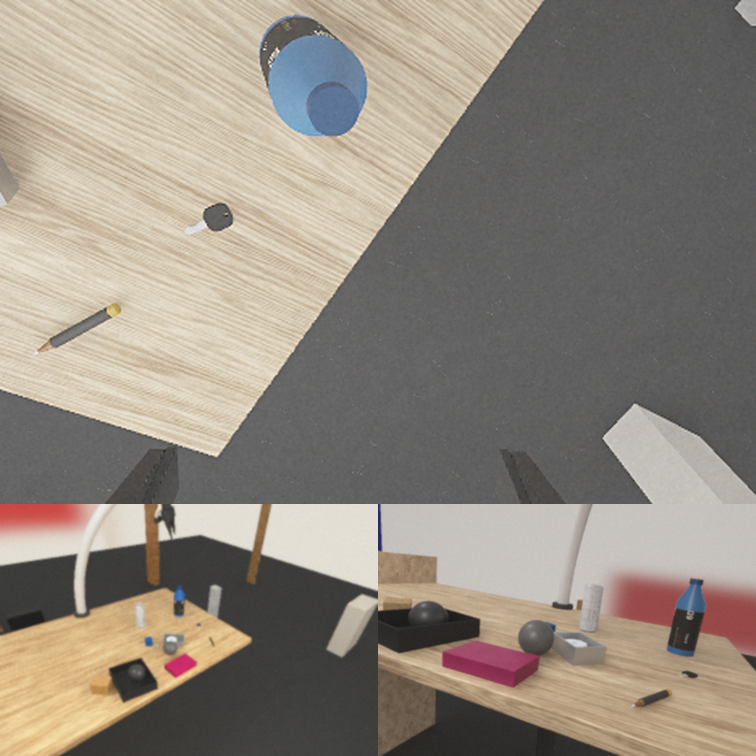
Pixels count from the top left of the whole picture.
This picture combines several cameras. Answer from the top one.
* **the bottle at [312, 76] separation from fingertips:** 0.312m
